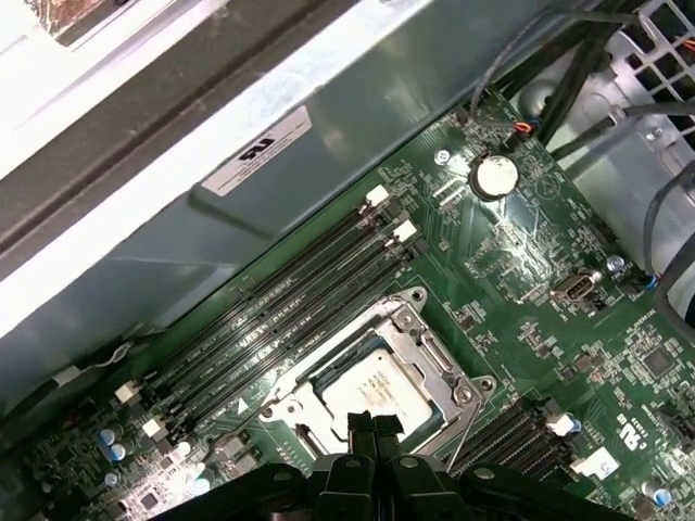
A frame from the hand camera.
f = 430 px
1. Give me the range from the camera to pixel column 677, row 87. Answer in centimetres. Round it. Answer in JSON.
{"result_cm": 20}
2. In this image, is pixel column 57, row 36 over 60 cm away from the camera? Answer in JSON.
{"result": false}
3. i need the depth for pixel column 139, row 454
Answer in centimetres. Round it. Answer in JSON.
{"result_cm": 21}
